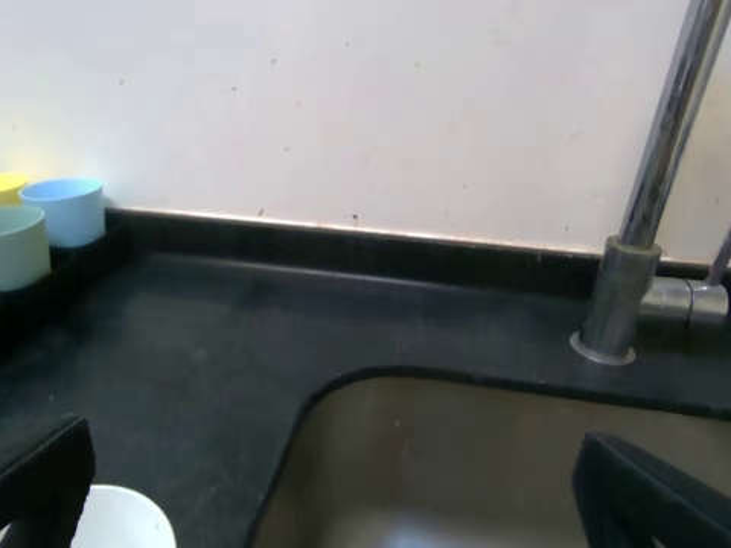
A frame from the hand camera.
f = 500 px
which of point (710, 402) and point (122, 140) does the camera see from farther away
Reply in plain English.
Ranking point (710, 402) and point (122, 140) by depth, the farther comes out as point (122, 140).

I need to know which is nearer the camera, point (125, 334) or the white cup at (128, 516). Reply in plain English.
In the depth comparison of point (125, 334) and the white cup at (128, 516), the closer one is the white cup at (128, 516).

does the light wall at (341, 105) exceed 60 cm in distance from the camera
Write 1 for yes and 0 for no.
0

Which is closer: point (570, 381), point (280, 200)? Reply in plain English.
In the depth comparison of point (570, 381) and point (280, 200), the closer one is point (570, 381).

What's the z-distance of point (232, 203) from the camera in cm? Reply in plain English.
The estimated depth of point (232, 203) from the camera is 50.8 cm.

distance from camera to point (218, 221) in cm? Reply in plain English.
Point (218, 221) lies at roughly 50.5 cm from the camera.

